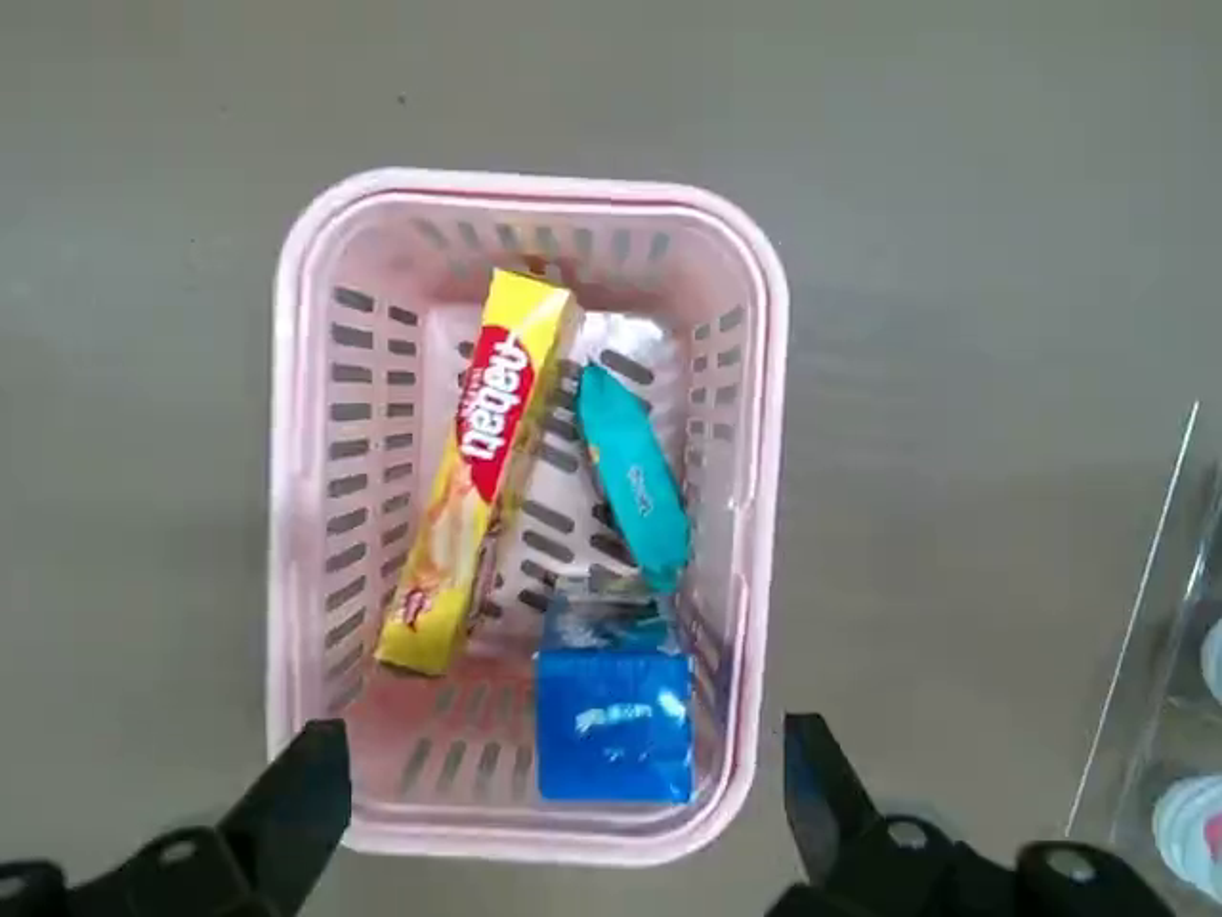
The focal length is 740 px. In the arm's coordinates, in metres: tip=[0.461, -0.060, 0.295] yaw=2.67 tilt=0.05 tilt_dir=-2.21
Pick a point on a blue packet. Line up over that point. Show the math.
Blue packet: at (613, 669)
Where the gripper would land: (596, 521)
Error right in the image ~ 0.010 m
Error up in the image ~ -0.030 m
Image right, in the arm's axes = (cos(yaw), sin(yaw)) = (cos(2.67), sin(2.67)) = (-0.891, 0.454)
Image up, in the arm's axes = (-sin(yaw), cos(yaw)) = (-0.454, -0.891)
Move = error right * image right + error up * image up = 0.010 * (-0.891, 0.454) + (-0.030) * (-0.454, -0.891) = (0.005, 0.031) m
Target = tip + move = (0.461, -0.060) + (0.005, 0.031) = (0.466, -0.029) m
Length of the move = sqrt(0.005**2 + 0.031**2) = 0.031 m
Lined up before the move (within 0.02 m)? 0.031 >= 0.02, so no
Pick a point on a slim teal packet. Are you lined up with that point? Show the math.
Slim teal packet: at (634, 476)
Where the gripper would land: (596, 521)
Error right in the image ~ 0.022 m
Error up in the image ~ 0.031 m
Image right, in the arm's axes = (cos(yaw), sin(yaw)) = (cos(2.67), sin(2.67)) = (-0.891, 0.454)
Image up, in the arm's axes = (-sin(yaw), cos(yaw)) = (-0.454, -0.891)
Move = error right * image right + error up * image up = 0.022 * (-0.891, 0.454) + 0.031 * (-0.454, -0.891) = (-0.034, -0.018) m
Target = tip + move = (0.461, -0.060) + (-0.034, -0.018) = (0.427, -0.078) m
Length of the move = sqrt((-0.034)**2 + (-0.018)**2) = 0.038 m
Lined up (within 0.02 m)? 0.038 >= 0.02, so no
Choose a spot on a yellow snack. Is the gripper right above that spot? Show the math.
Yellow snack: at (527, 323)
Where the gripper would land: (596, 521)
Error right in the image ~ -0.029 m
Error up in the image ~ 0.107 m
Image right, in the arm's axes = (cos(yaw), sin(yaw)) = (cos(2.67), sin(2.67)) = (-0.891, 0.454)
Image up, in the arm's axes = (-sin(yaw), cos(yaw)) = (-0.454, -0.891)
Move = error right * image right + error up * image up = -0.029 * (-0.891, 0.454) + 0.107 * (-0.454, -0.891) = (-0.023, -0.109) m
Target = tip + move = (0.461, -0.060) + (-0.023, -0.109) = (0.438, -0.169) m
Length of the move = sqrt((-0.023)**2 + (-0.109)**2) = 0.111 m
Lined up (within 0.02 m)? 0.111 >= 0.02, so no
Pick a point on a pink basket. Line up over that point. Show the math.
Pink basket: at (388, 256)
Where the gripper would land: (596, 521)
Error right in the image ~ -0.093 m
Error up in the image ~ 0.138 m
Image right, in the arm's axes = (cos(yaw), sin(yaw)) = (cos(2.67), sin(2.67)) = (-0.891, 0.454)
Image up, in the arm's axes = (-sin(yaw), cos(yaw)) = (-0.454, -0.891)
Move = error right * image right + error up * image up = -0.093 * (-0.891, 0.454) + 0.138 * (-0.454, -0.891) = (0.020, -0.165) m
Target = tip + move = (0.461, -0.060) + (0.020, -0.165) = (0.481, -0.225) m
Length of the move = sqrt(0.020**2 + (-0.165)**2) = 0.166 m
Lined up before the move (within 0.02 m)? 0.166 >= 0.02, so no
